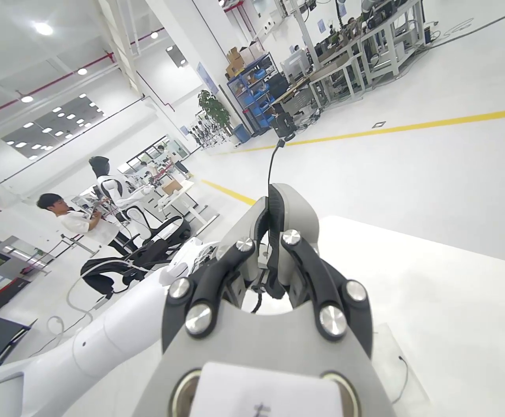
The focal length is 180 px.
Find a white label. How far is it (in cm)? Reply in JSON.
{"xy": [229, 390], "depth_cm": 4.5}
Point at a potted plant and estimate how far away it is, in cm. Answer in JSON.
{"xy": [207, 100], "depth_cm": 518.1}
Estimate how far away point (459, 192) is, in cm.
113.9
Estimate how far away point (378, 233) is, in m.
0.485
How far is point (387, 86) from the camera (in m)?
2.915
